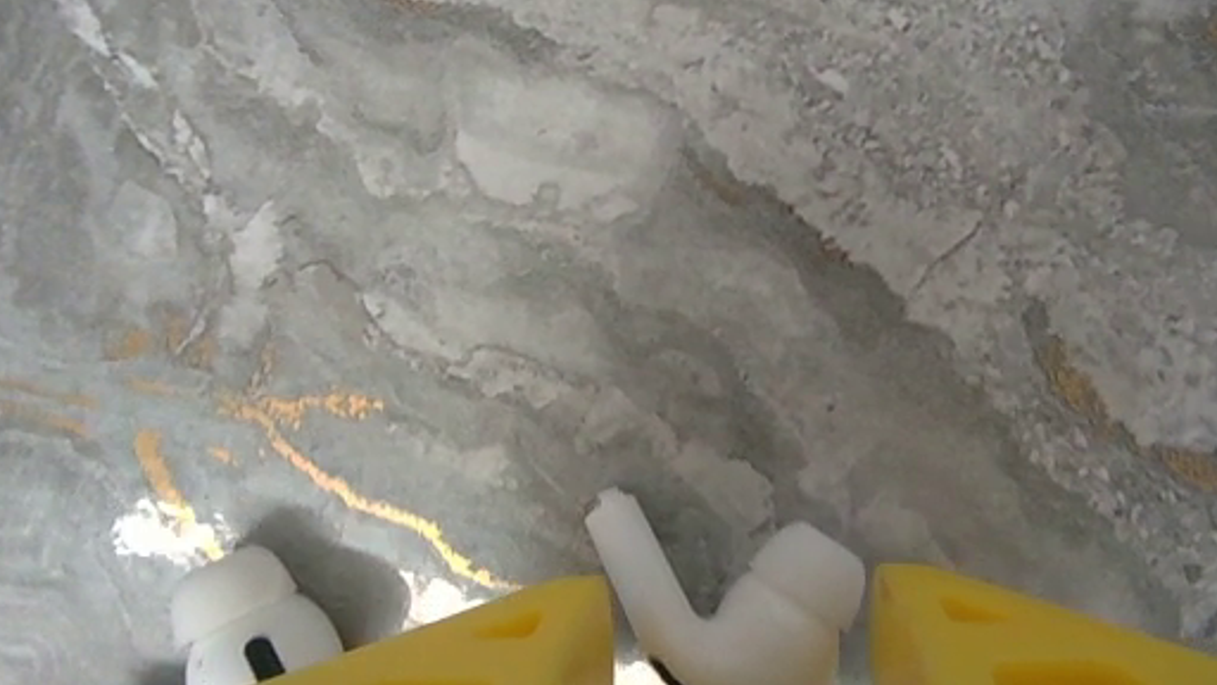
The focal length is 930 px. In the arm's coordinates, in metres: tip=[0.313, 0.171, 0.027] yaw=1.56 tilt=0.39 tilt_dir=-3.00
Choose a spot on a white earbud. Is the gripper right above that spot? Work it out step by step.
White earbud: pixel (757, 664)
Going straight down, the gripper lands at: (743, 590)
Error right in the picture ~ 0.001 m
Error up in the picture ~ -0.007 m
Picture right, in the arm's axes = (cos(yaw), sin(yaw)) = (cos(1.56), sin(1.56)) = (0.011, 1.000)
Picture up, in the arm's axes = (-sin(yaw), cos(yaw)) = (-1.000, 0.011)
Move = error right * picture right + error up * picture up = 0.001 * (0.011, 1.000) + (-0.007) * (-1.000, 0.011) = (0.007, 0.001) m
Target = tip + move = (0.313, 0.171) + (0.007, 0.001) = (0.320, 0.172) m
Length of the move = sqrt(0.007**2 + 0.001**2) = 0.007 m
Lined up (within 0.02 m)? 0.007 < 0.02, so yes
